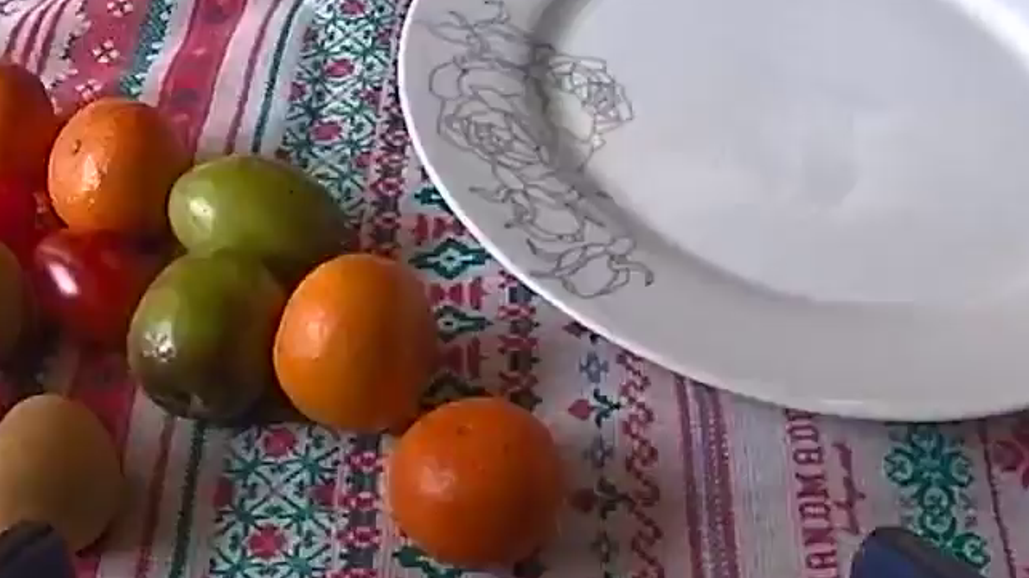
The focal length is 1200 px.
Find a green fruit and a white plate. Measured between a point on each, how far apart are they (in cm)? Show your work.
Green fruit: pixel (199, 345), depth ~ 21.5 cm
White plate: pixel (802, 128), depth ~ 28.0 cm
Difference in the image plane ~ 13.9 cm
Depth difference = 28.0 - 21.5 = 6.5 cm
Total distance = sqrt(difference in the image plane**2 + depth difference**2) = sqrt(13.9**2 + 6.5**2) = 15.3 cm
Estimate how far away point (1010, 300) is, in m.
0.240
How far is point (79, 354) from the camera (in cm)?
23.9
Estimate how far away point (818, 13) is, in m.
0.311
